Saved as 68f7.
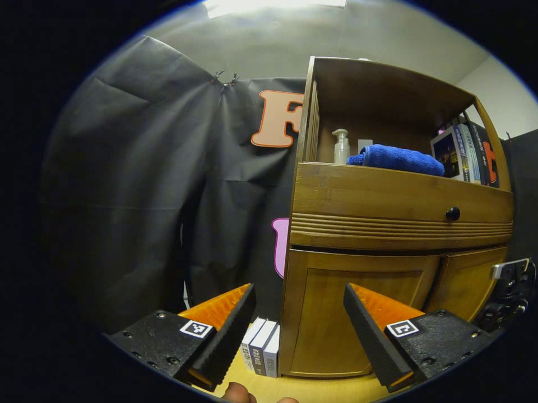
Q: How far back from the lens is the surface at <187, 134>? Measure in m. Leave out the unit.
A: 0.572
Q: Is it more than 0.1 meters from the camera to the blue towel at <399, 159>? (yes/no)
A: Yes
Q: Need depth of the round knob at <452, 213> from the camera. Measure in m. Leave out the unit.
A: 0.170
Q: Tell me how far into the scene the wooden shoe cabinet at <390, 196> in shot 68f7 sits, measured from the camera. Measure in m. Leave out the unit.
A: 0.220
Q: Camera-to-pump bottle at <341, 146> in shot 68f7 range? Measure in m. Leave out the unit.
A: 0.452
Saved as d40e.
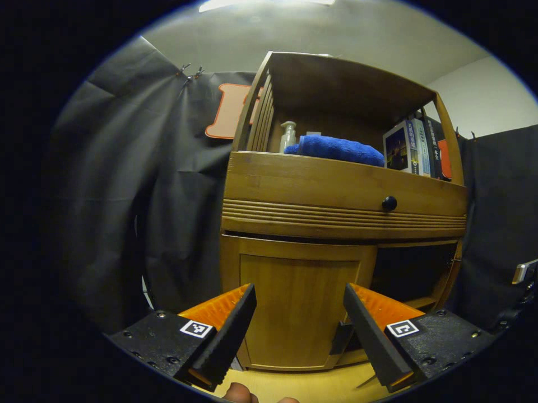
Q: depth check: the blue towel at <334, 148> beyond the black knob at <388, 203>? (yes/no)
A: Yes
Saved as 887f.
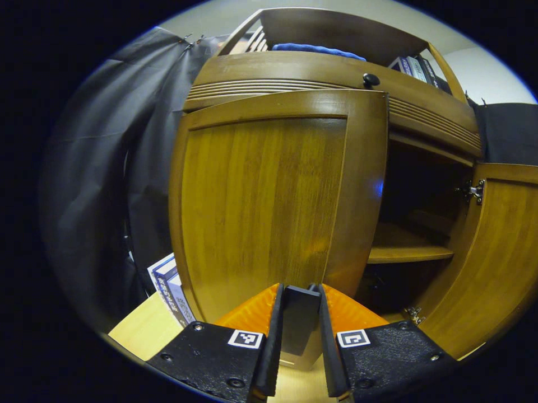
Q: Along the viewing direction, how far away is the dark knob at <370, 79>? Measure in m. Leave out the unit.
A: 0.158
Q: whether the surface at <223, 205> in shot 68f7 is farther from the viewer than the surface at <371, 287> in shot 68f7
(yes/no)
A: Yes
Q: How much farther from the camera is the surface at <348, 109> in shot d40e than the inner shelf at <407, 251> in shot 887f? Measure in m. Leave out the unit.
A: 0.332
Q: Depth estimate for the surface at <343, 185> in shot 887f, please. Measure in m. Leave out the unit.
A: 0.134
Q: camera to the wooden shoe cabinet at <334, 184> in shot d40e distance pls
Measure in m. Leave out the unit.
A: 0.263
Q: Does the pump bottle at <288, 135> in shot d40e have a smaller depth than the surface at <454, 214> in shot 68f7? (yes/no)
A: No
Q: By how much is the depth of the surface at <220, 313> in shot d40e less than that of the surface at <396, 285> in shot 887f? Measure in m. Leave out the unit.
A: 0.294
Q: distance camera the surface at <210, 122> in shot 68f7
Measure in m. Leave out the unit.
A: 0.659
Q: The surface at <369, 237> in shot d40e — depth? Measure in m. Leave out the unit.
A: 0.252
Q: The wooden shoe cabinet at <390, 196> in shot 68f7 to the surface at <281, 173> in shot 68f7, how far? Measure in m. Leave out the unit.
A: 0.466
